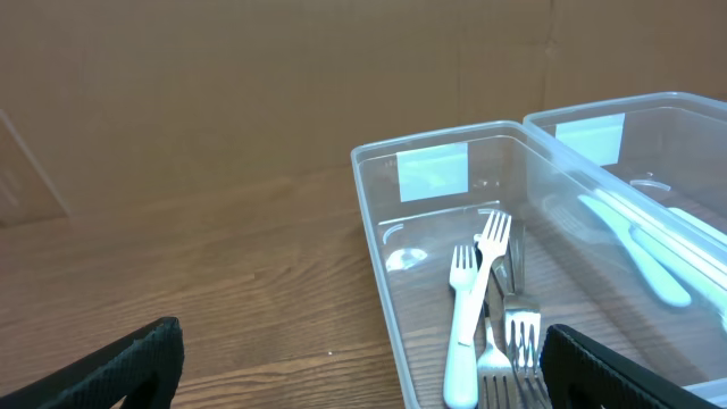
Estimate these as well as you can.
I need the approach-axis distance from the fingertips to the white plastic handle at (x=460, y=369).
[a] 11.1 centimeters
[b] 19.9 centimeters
[a]
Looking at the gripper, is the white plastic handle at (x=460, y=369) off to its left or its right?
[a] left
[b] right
[b]
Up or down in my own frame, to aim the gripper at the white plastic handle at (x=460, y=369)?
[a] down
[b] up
[a]
